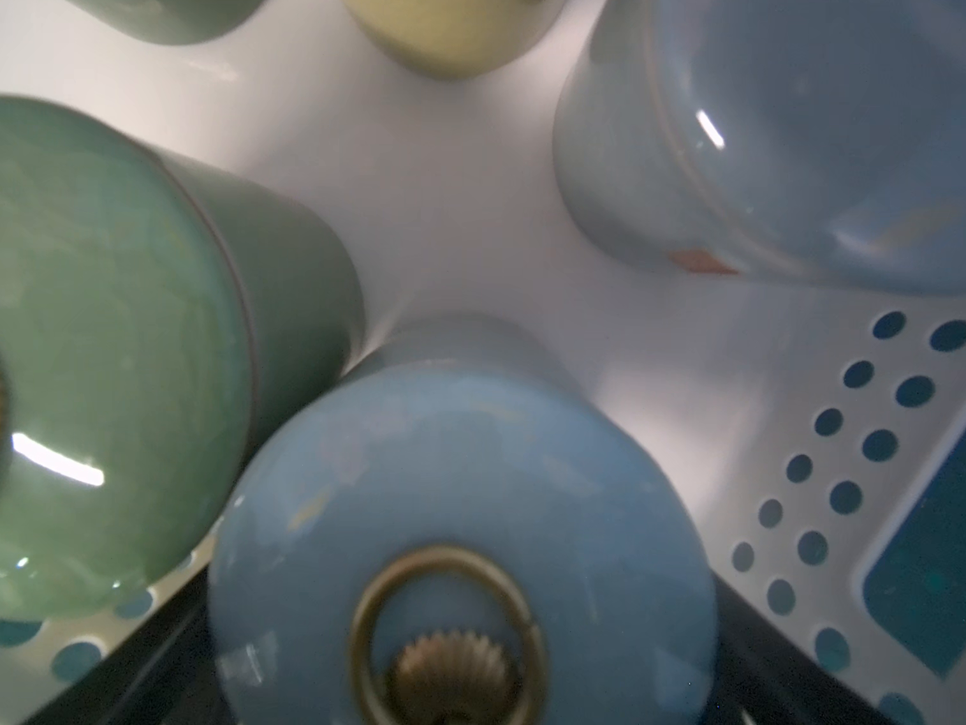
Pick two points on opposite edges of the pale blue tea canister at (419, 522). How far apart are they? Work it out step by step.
Actual size ≈ 6.6 cm
Edge pixels: (222, 522), (691, 522)
Size in pixels = 691 − 222 = 469 px
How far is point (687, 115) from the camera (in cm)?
6.2
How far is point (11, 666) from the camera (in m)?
0.08
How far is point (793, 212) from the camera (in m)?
0.06
